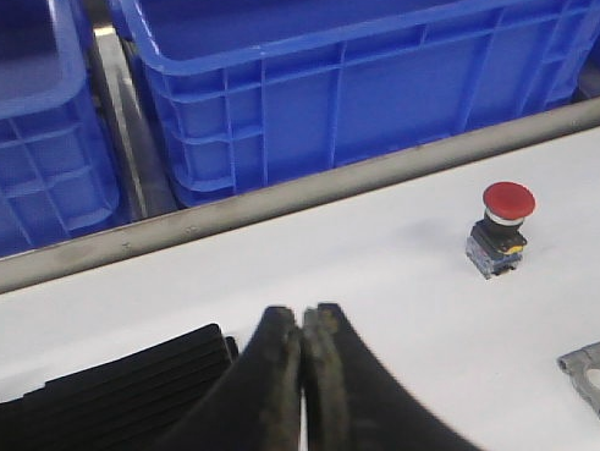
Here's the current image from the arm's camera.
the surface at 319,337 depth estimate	4.3 inches
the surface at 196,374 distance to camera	16.4 inches
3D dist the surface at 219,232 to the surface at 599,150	15.5 inches
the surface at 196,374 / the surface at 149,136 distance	10.0 inches
